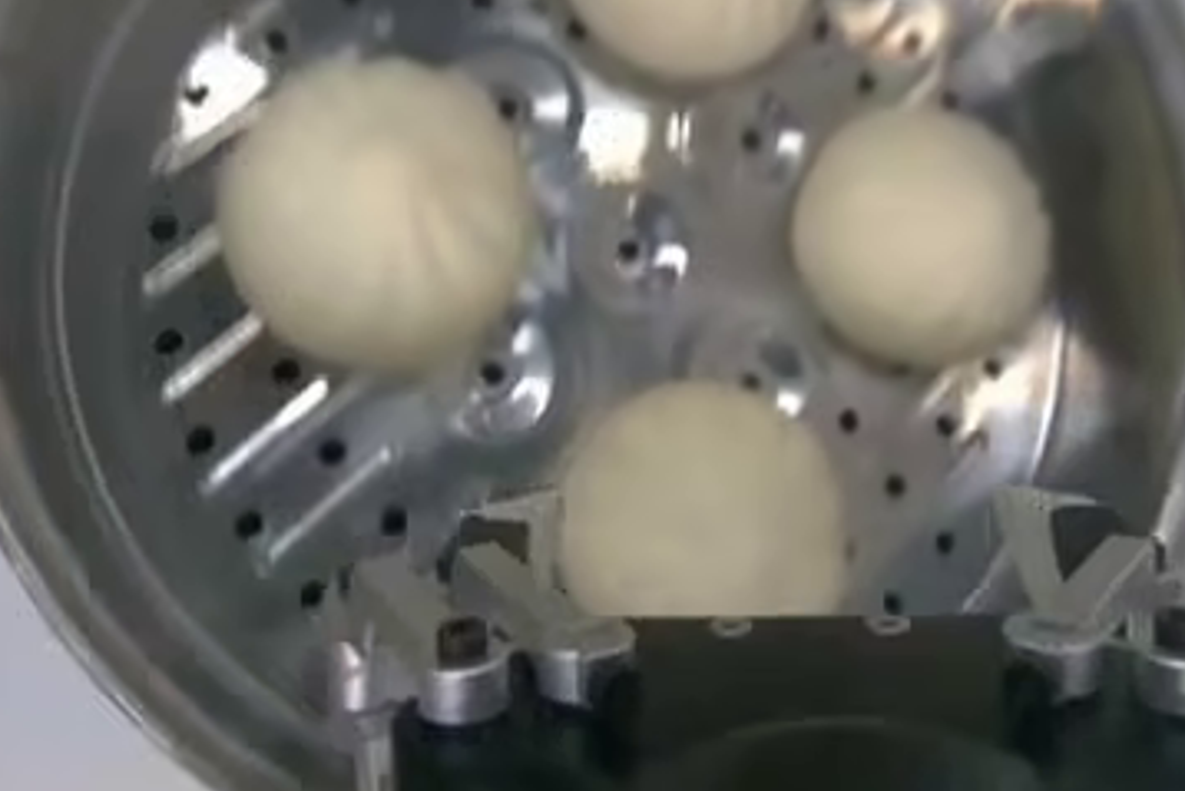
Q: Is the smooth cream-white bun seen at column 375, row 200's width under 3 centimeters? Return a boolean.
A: False
